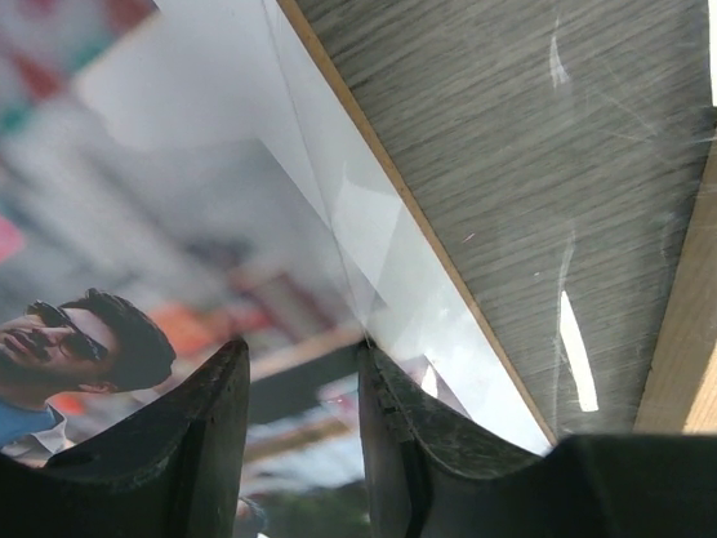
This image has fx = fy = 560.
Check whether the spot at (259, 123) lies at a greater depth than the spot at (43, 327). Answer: no
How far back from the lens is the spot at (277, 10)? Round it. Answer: 9 cm
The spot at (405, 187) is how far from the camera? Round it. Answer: 12 cm
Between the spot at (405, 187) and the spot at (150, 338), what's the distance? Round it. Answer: 8 cm
